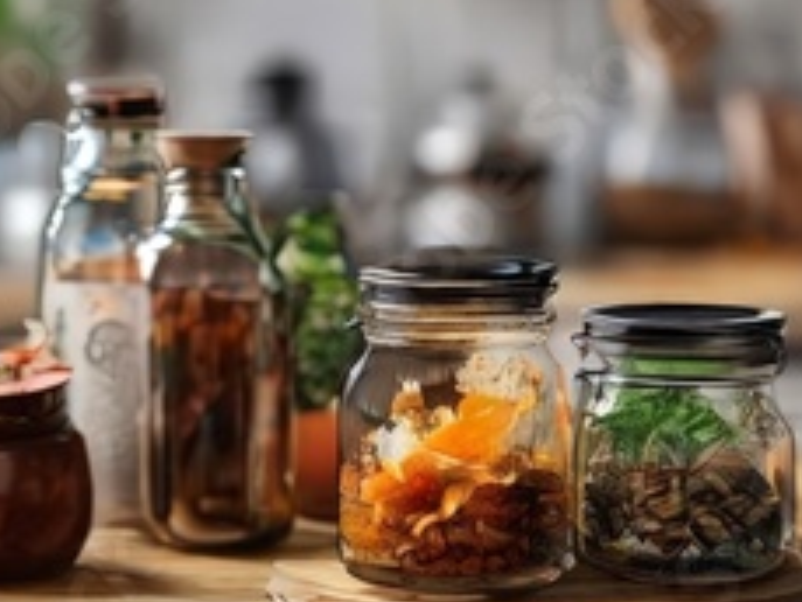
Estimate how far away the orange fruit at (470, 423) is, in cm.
122.5
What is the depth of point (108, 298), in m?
1.50
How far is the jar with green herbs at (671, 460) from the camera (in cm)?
125.5
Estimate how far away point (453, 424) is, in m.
1.25
